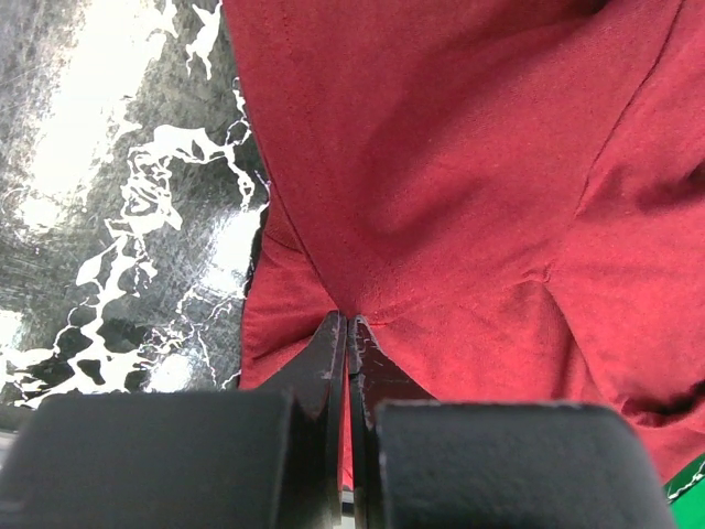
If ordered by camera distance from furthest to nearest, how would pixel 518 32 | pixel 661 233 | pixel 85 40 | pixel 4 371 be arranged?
1. pixel 661 233
2. pixel 4 371
3. pixel 518 32
4. pixel 85 40

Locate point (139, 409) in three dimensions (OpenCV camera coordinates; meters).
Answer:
(-0.017, 0.011, 0.033)

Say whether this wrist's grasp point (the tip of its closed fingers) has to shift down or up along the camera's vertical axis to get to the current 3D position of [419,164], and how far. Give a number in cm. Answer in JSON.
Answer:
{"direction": "up", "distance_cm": 6.2}

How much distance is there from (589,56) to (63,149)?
0.682 ft

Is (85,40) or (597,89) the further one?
(597,89)

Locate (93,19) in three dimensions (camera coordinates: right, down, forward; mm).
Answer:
(-86, -82, 139)

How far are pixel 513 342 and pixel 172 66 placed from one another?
0.217 metres

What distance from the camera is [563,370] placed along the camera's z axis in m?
0.273

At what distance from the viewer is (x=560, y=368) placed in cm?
27.1

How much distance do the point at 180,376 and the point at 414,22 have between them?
192mm

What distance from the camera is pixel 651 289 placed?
0.249 m

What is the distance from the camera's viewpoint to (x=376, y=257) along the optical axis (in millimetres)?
186

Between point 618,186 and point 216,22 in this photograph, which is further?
point 618,186

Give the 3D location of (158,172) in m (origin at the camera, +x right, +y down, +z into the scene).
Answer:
(-0.077, -0.038, 0.167)

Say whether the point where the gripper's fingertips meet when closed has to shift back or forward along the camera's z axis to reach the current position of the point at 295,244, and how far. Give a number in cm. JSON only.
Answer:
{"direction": "forward", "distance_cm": 3.8}

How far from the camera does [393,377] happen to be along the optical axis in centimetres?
8.9

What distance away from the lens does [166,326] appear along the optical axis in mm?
201

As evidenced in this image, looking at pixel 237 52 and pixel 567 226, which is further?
pixel 567 226

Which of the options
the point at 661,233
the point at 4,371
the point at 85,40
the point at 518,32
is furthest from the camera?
the point at 661,233

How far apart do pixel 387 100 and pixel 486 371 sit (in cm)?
16.7

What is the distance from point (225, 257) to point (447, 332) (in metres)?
0.122

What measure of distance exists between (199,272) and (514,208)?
0.479ft

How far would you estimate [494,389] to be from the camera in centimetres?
26.5

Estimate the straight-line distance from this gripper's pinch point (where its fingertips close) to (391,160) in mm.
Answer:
71

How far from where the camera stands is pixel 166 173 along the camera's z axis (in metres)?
0.168

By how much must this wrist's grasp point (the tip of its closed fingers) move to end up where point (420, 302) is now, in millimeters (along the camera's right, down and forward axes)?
(33, -3, 55)

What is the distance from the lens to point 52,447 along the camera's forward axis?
0.103ft
